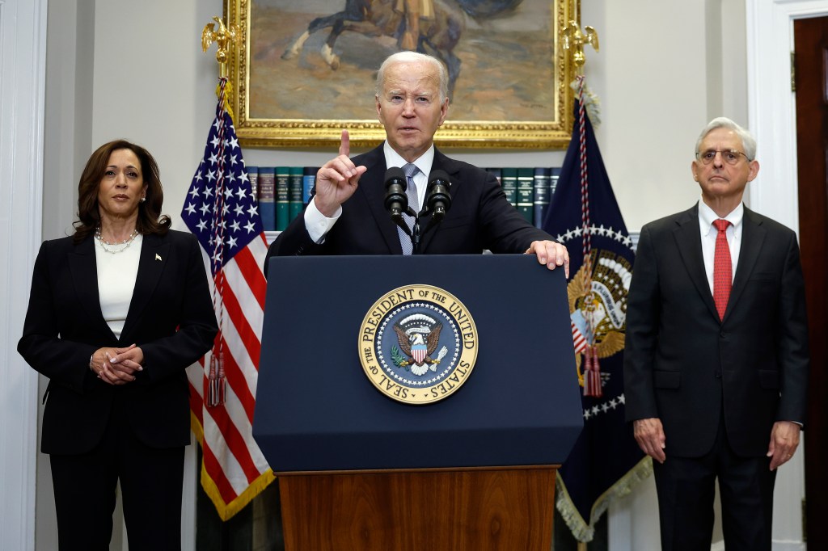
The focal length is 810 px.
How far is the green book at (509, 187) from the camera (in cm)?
432.4
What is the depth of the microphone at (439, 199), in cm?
186.2
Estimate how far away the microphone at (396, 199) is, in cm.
185.2
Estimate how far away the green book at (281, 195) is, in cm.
428.5
